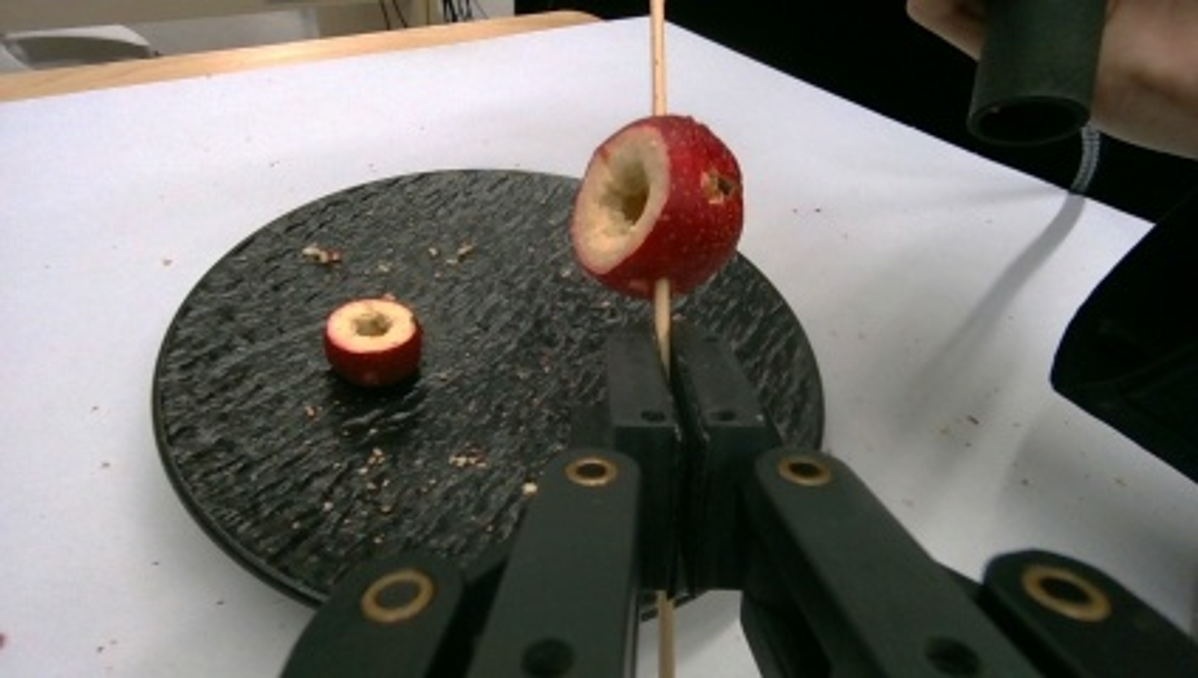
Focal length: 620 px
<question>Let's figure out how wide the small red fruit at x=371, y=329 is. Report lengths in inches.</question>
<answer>Approximately 1.1 in</answer>
